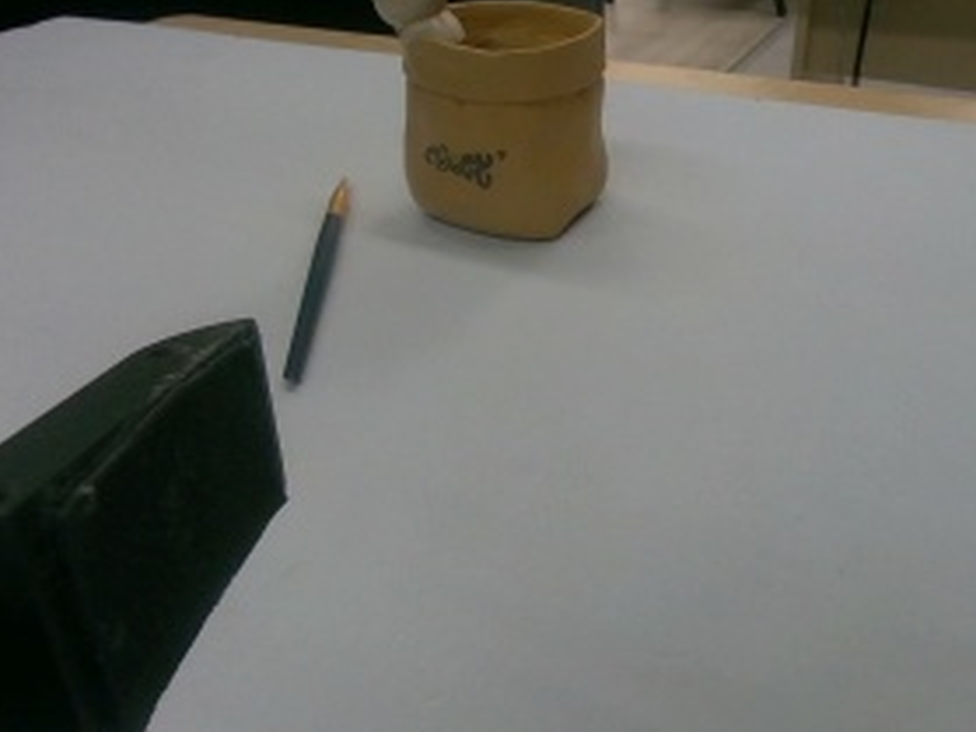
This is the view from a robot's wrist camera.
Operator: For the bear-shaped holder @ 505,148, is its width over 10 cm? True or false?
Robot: false
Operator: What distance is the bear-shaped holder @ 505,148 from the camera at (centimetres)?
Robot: 28.8
